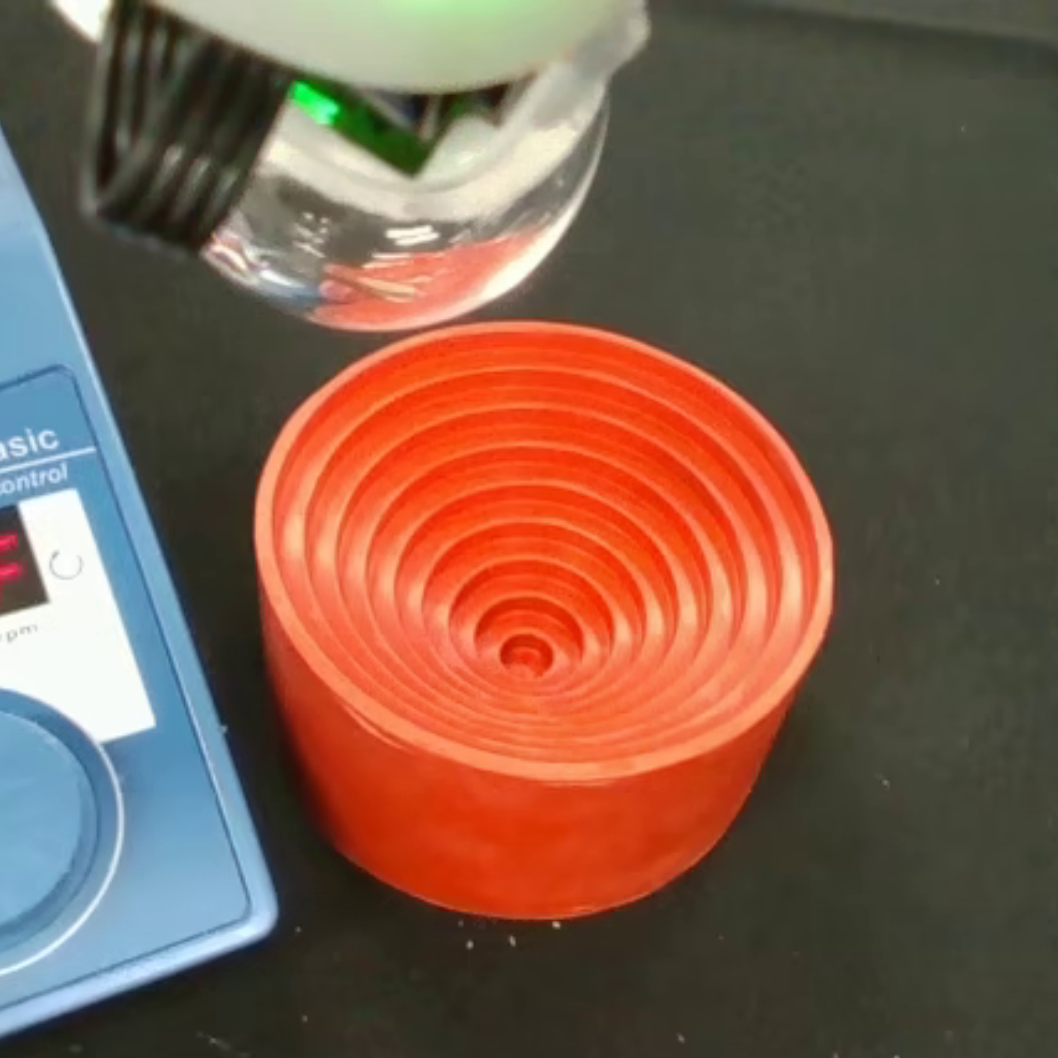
**Question:** check: width of the red stand < 6.5 centimeters?
[A] Yes
[B] No
**Answer:** B

